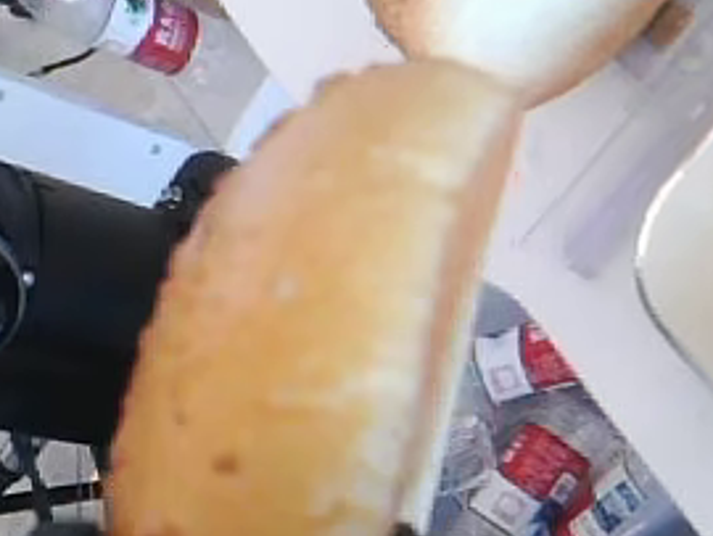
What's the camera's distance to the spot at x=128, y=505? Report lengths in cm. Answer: 10.3 cm
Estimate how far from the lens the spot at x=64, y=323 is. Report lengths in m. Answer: 0.450 m
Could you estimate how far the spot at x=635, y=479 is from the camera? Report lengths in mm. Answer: 1090 mm
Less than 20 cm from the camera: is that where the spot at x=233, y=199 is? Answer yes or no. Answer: Yes
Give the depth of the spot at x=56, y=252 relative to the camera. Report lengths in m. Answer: 0.443 m
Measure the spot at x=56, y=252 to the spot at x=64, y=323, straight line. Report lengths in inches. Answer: 1.0 in
